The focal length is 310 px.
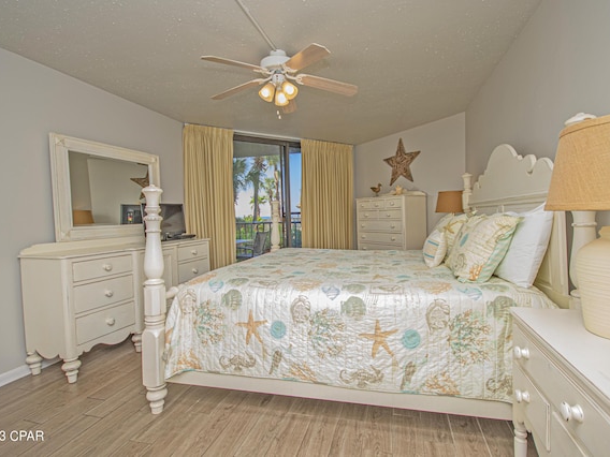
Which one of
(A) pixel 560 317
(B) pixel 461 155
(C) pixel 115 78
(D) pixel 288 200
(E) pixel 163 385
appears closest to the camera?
(A) pixel 560 317

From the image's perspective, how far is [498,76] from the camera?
2555mm

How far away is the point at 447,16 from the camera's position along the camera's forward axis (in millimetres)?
1888

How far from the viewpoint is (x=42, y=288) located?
2.14m

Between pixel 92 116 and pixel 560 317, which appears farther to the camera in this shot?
pixel 92 116

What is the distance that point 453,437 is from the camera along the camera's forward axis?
1.48 m

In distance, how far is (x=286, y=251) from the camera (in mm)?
2996

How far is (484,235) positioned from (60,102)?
319 cm

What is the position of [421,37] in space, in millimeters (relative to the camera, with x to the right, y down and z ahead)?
(792, -1299, 2092)

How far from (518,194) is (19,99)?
3507 mm

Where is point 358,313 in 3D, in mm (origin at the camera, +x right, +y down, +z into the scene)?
(262, 419, 1518)

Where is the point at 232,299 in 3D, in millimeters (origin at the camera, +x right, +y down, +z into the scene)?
(-392, 388, 1695)

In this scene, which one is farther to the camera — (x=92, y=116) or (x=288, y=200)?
(x=288, y=200)

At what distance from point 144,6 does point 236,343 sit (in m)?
1.94

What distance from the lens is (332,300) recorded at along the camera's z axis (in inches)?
61.6

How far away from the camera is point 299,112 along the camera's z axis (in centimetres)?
347

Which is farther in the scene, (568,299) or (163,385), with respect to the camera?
(163,385)

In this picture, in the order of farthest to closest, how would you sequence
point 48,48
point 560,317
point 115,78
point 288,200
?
point 288,200, point 115,78, point 48,48, point 560,317

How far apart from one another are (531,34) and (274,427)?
9.21 feet

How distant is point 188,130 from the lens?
3.80m

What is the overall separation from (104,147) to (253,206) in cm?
197

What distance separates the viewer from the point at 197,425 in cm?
164

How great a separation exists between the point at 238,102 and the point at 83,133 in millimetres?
1383
